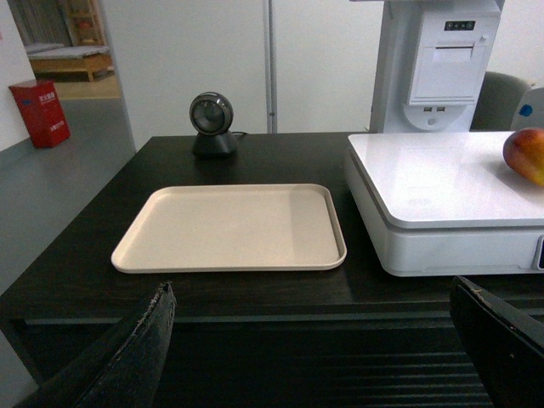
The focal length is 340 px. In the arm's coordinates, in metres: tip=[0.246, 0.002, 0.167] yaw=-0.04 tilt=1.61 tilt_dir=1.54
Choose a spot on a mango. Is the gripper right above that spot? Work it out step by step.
Mango: pixel (527, 155)
Going straight down, the gripper lands: below the image
Gap right in the image ≈ 0.287 m
Gap up in the image ≈ 0.310 m
Image right, in the arm's axes = (cos(yaw), sin(yaw)) = (cos(-0.04), sin(-0.04)) = (0.999, -0.040)
Image up, in the arm's axes = (-sin(yaw), cos(yaw)) = (0.040, 0.999)
Move = gap right × image right + gap up × image up = 0.287 × (0.999, -0.040) + 0.310 × (0.040, 0.999) = (0.299, 0.298) m
New position = tip + move = (0.246, 0.002) + (0.299, 0.298) = (0.545, 0.300) m
Distance to move = √(0.299² + 0.298²) = 0.422 m
Lined up (within 0.02 m)? 0.422 ≥ 0.02, so no
